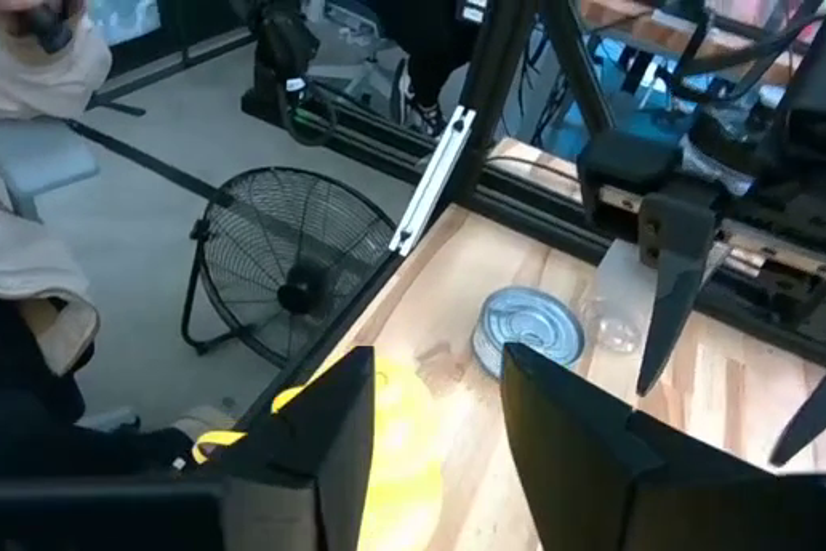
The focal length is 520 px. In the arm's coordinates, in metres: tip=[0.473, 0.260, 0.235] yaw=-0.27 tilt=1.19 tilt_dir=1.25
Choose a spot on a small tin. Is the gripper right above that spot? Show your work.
Small tin: at (524, 317)
Where the gripper would land: below the picture
Gap right in the picture ≈ 0.115 m
Gap up in the picture ≈ 0.222 m
Picture right, in the arm's axes = (cos(yaw), sin(yaw)) = (cos(-0.27), sin(-0.27)) = (0.964, -0.267)
Picture up, in the arm's axes = (-sin(yaw), cos(yaw)) = (0.267, 0.964)
Move = gap right × picture right + gap up × picture up = 0.115 × (0.964, -0.267) + 0.222 × (0.267, 0.964) = (0.170, 0.183) m
Goal = tip + move = (0.473, 0.260) + (0.170, 0.183) = (0.643, 0.443) m
Distance to move = √(0.170² + 0.183²) = 0.250 m
Lined up (within 0.02 m)? 0.250 ≥ 0.02, so no
